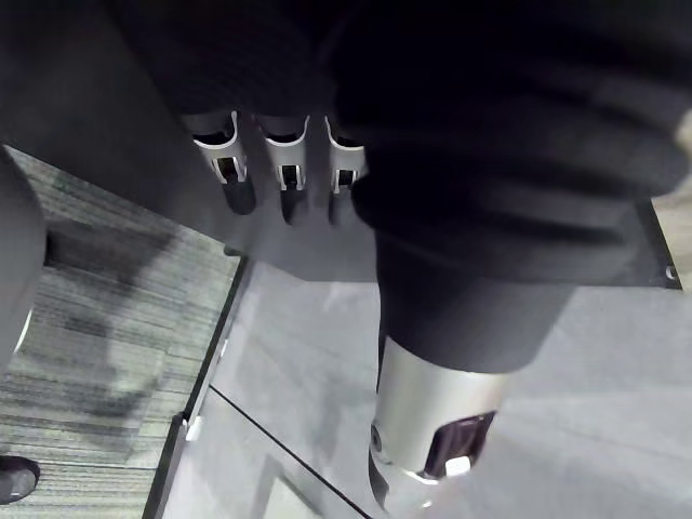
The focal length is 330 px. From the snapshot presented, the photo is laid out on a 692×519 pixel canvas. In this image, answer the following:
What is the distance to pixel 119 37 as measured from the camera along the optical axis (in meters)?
0.076

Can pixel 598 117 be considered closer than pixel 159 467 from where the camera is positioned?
Yes

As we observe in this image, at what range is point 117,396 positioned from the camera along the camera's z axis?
0.559 metres

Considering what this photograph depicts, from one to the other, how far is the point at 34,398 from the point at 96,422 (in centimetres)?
9.9

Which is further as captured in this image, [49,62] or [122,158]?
[122,158]

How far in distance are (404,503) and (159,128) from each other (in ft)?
0.529

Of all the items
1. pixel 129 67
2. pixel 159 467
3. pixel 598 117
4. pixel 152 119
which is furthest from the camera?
pixel 159 467

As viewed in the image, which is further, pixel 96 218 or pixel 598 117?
pixel 96 218

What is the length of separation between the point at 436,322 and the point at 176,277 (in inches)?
25.93

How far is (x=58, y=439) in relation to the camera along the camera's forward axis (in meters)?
0.506

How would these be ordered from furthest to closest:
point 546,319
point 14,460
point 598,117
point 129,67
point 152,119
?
1. point 14,460
2. point 152,119
3. point 129,67
4. point 546,319
5. point 598,117

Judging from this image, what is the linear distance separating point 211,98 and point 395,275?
2.02 inches

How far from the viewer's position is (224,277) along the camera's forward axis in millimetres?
680

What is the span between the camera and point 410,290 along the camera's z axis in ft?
0.204

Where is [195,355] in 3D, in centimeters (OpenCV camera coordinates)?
(-31.9, 16.8, 64.5)

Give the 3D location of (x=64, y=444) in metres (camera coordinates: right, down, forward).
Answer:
(-0.468, 0.280, 0.512)

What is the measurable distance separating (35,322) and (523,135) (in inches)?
26.70

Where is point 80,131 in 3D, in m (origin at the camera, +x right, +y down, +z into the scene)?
(-0.100, -0.051, 0.116)

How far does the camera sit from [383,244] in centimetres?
6.4

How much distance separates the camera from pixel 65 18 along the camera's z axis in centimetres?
8.0

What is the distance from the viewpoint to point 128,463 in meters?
0.575

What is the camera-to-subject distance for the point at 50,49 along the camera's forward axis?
9.0 cm

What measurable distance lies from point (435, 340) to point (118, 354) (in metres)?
0.664
